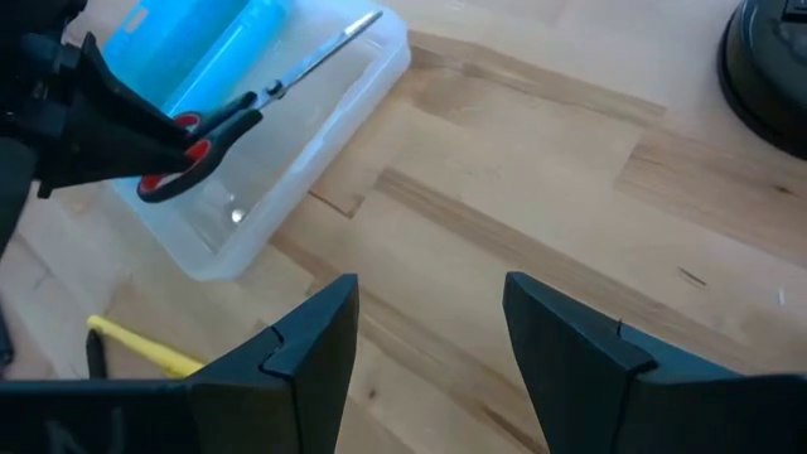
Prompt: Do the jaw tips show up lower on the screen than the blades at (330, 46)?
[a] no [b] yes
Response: b

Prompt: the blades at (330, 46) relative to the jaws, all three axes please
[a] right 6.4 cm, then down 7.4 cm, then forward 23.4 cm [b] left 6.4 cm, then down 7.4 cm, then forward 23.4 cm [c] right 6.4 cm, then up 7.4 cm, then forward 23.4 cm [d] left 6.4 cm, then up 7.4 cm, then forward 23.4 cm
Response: d

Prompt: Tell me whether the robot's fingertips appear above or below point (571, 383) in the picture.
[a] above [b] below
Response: a

